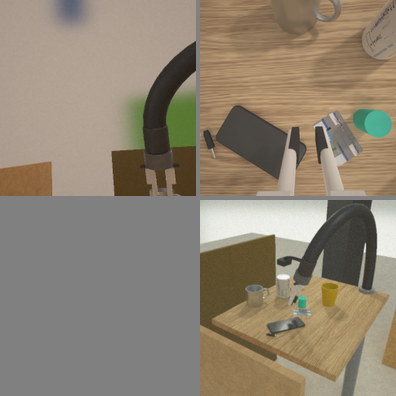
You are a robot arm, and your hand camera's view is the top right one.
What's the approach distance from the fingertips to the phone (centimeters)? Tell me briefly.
4.6 cm from the fingertips.
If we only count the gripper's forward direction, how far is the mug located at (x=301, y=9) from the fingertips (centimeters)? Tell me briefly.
5.7 cm or so.
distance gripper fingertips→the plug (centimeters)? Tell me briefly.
Roughly 18.4 cm.
